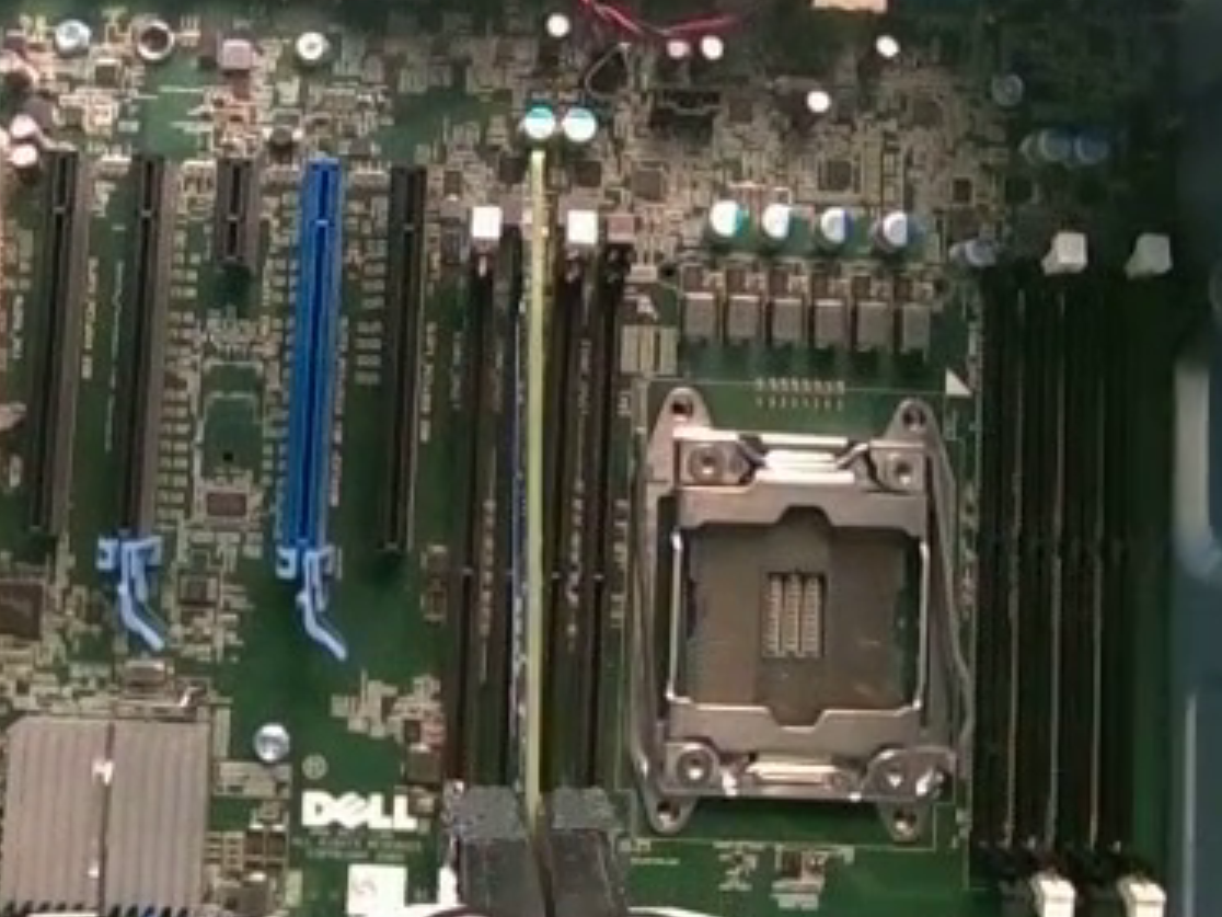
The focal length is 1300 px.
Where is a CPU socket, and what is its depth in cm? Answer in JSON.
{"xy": [796, 645], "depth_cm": 30.5}
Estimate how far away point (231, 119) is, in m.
0.314
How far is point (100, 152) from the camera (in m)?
0.313
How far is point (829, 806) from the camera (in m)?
0.304
